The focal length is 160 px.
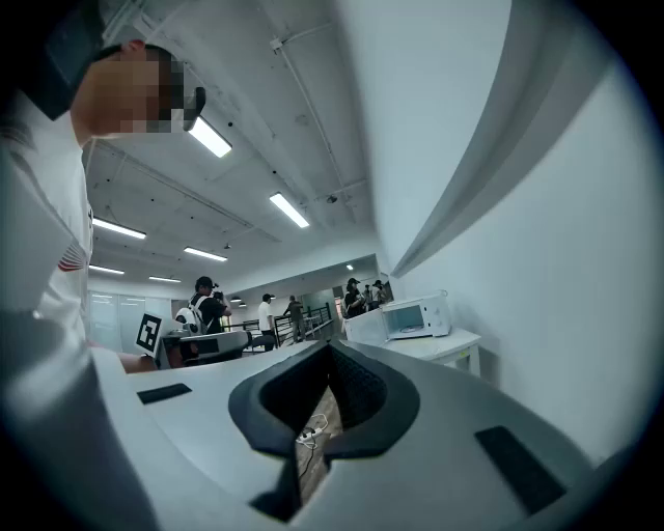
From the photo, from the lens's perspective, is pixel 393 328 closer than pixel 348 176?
Yes

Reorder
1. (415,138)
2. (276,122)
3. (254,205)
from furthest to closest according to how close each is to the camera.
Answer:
(254,205) > (276,122) > (415,138)

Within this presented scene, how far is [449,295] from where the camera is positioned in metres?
1.144

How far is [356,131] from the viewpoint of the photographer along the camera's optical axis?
1714mm

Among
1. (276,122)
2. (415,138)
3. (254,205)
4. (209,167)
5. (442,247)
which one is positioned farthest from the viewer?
(254,205)

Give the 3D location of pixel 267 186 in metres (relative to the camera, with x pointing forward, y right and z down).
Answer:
(2.667, -1.219, -1.499)

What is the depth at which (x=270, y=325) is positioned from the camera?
3772 mm

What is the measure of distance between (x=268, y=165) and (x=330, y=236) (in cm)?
260.6

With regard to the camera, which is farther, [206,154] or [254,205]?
[254,205]

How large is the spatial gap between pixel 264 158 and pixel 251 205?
131.1cm

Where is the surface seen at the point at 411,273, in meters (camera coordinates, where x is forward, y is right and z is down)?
(2.300, 1.259, 0.132)

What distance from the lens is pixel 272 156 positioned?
2.002 metres

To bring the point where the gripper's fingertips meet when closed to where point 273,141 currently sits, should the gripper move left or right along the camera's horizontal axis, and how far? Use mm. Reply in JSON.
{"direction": "left", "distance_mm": 805}

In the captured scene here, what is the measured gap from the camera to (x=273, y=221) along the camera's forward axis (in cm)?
384.5

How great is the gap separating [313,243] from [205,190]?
9.903 feet

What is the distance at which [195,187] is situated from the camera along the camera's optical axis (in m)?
2.139

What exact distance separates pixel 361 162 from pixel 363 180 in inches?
15.37

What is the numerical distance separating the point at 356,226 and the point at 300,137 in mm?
2837

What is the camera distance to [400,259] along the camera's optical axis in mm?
2048

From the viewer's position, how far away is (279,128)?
5.359ft

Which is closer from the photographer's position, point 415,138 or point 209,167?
point 415,138

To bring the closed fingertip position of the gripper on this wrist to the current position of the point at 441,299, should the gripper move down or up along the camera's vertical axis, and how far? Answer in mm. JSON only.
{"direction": "down", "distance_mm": 157}

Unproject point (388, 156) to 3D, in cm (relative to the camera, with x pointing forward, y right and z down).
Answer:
(115.3, 49.7, -94.7)

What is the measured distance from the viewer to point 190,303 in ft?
5.039

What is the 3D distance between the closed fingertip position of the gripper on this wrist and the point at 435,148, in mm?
860

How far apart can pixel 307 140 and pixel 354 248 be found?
113.10 inches

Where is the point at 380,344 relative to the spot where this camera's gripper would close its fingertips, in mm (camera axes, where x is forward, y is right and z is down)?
(889, 348, 505)
